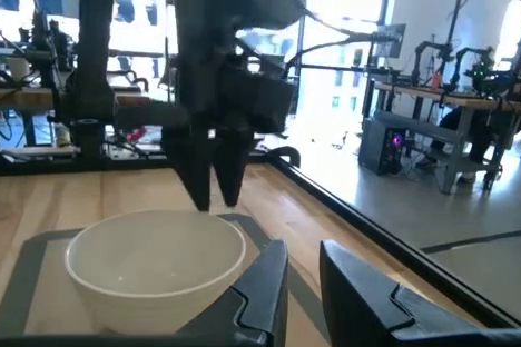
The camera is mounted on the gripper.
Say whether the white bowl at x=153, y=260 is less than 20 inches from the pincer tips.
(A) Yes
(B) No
A

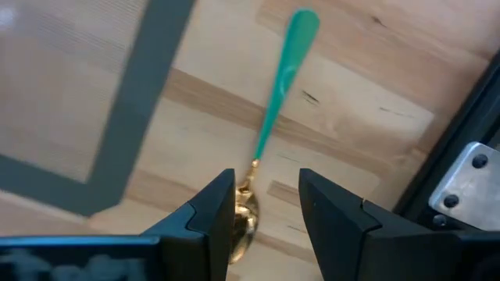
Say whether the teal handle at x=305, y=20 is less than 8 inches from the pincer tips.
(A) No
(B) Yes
B

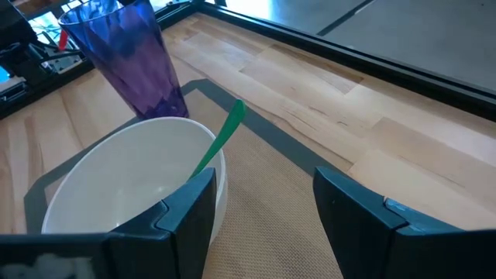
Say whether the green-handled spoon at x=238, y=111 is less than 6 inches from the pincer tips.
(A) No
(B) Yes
B

